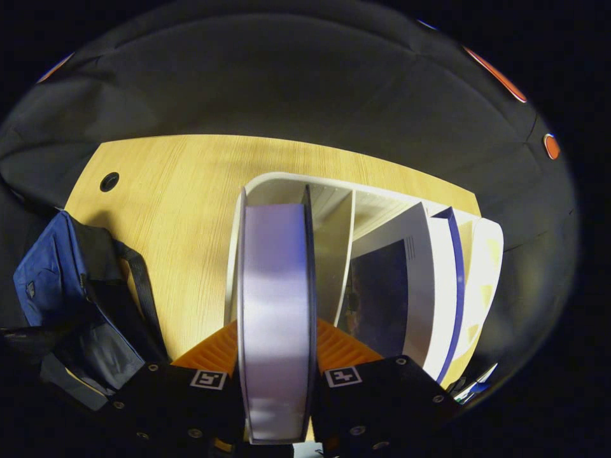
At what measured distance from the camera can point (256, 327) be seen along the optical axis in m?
0.091

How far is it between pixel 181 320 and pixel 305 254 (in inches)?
9.28

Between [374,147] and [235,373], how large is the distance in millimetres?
436

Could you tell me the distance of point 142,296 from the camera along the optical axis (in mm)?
215

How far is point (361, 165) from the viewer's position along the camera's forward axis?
1.263ft

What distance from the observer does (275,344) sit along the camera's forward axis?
0.088 m

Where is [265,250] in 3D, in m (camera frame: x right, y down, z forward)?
(-0.022, 0.013, 0.112)

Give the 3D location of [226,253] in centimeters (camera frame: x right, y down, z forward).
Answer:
(-11.0, 3.8, 27.6)

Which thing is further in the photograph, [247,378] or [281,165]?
[281,165]

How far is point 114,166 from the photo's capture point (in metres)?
0.275

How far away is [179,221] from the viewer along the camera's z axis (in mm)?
276

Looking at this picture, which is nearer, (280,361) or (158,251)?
(280,361)

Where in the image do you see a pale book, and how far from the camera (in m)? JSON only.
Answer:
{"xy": [275, 286], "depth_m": 0.103}

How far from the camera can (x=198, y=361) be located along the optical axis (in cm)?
7.0

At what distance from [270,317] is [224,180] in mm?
284

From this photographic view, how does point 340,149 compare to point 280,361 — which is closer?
point 280,361

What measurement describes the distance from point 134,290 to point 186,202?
0.176 meters

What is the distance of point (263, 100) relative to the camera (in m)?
0.272
